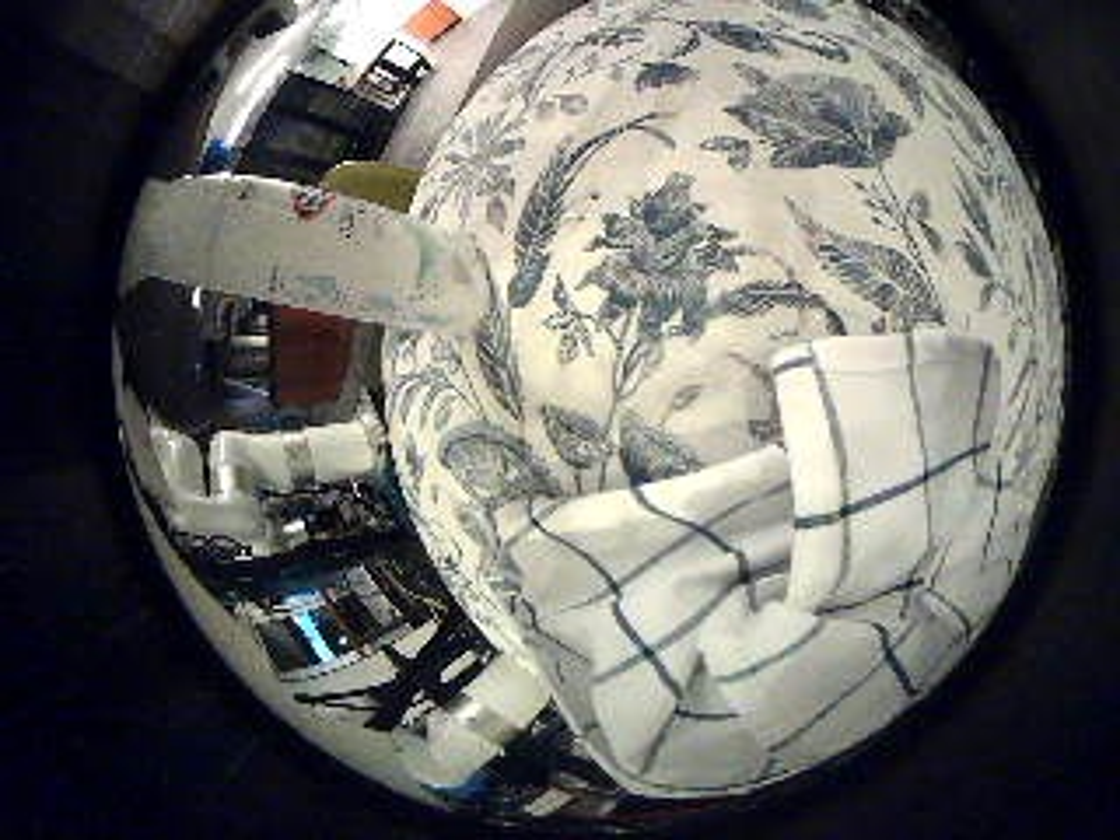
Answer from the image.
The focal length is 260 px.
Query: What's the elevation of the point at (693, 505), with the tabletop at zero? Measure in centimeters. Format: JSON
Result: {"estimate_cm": 1.9}
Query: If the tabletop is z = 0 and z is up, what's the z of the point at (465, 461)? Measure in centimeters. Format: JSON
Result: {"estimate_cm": 0.0}
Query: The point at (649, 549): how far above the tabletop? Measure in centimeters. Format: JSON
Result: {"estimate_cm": 2.0}
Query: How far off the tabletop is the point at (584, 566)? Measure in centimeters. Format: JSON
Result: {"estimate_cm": 2.1}
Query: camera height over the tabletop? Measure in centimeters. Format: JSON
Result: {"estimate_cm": 12.0}
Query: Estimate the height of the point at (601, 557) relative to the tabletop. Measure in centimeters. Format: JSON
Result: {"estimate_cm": 2.0}
